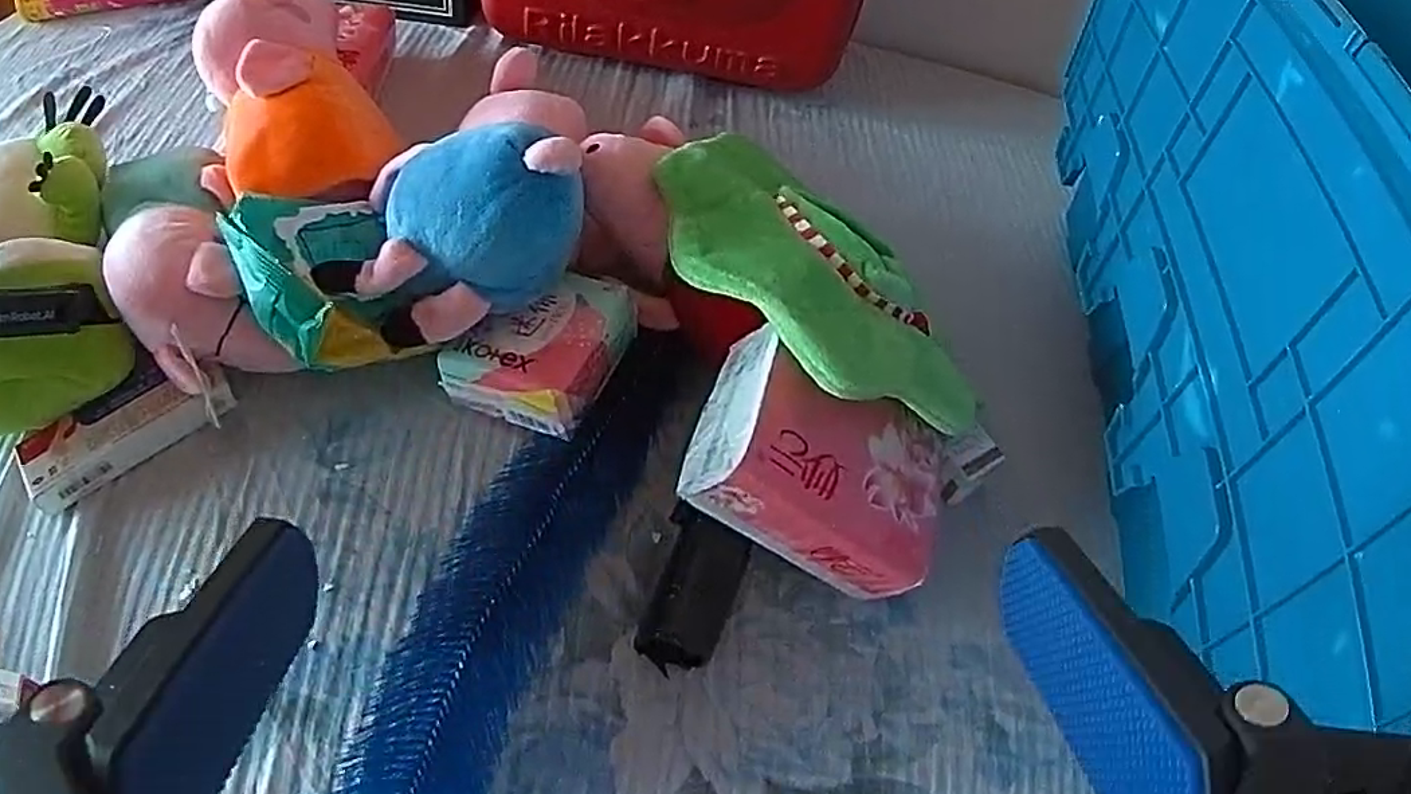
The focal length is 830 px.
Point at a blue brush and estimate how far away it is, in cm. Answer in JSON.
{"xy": [424, 748], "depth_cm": 30.0}
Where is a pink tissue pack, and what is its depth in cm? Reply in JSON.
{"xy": [835, 482], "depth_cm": 35.1}
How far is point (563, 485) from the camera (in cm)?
39.9
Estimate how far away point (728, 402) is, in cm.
37.8
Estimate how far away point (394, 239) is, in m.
0.37
